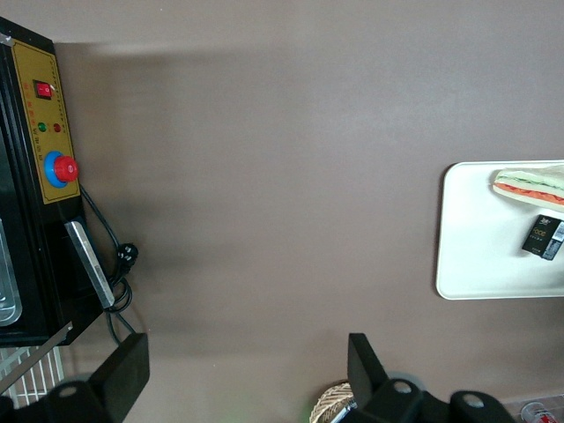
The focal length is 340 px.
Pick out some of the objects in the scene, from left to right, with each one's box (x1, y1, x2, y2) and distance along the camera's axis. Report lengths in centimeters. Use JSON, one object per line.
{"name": "white wire rack", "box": [0, 323, 72, 408], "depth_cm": 63.5}
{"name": "white tray", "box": [436, 160, 564, 300], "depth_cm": 61.8}
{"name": "sandwich", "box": [493, 165, 564, 212], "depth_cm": 52.7}
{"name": "small black box", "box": [522, 215, 564, 260], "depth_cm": 57.4}

